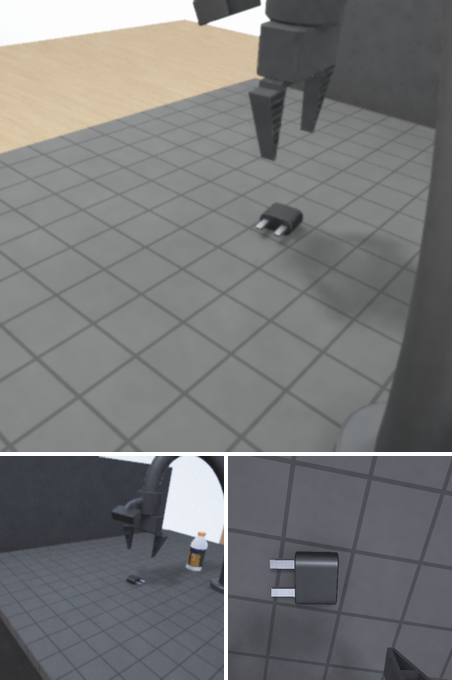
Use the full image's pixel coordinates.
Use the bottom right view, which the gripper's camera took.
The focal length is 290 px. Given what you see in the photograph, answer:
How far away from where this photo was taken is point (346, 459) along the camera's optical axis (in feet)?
0.642

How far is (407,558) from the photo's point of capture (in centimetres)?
22.2

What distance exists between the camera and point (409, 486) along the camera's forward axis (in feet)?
0.671

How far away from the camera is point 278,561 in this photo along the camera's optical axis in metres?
0.203

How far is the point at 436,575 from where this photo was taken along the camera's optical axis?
0.228m

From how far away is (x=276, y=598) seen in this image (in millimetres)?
225

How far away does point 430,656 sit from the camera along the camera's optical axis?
0.254 m

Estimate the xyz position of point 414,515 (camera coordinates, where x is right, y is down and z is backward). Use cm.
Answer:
(5.3, -3.8, -21.1)

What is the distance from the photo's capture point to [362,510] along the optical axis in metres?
0.207

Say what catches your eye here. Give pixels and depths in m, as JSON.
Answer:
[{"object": "charger", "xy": [310, 577], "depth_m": 0.200}]
